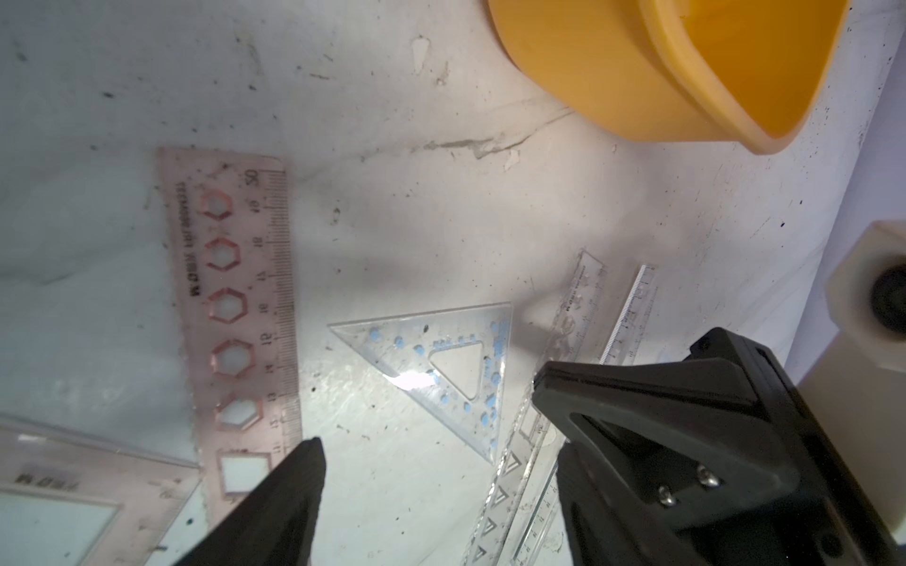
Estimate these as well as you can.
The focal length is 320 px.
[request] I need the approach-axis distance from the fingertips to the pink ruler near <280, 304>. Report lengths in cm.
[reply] Approx. 2.8 centimeters.
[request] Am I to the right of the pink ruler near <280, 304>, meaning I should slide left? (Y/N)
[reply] Y.
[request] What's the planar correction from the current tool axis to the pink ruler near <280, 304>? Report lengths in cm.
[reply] 5.5 centimeters to the left, 3.4 centimeters up.
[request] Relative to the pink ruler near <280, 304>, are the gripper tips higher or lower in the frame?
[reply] Lower.
